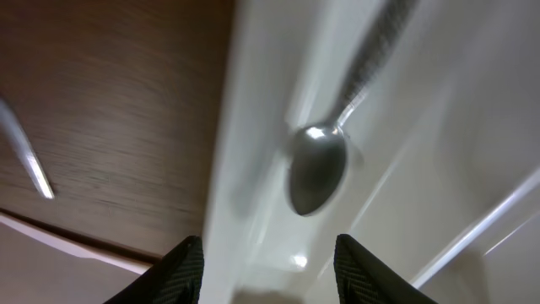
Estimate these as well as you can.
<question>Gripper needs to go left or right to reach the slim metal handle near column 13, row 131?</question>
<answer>Left.</answer>
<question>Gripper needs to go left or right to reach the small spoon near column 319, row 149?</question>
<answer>Right.</answer>
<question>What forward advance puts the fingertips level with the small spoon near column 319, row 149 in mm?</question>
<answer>About 60 millimetres.</answer>
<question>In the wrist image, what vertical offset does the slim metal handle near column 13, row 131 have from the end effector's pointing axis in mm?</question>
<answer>12 millimetres up.</answer>
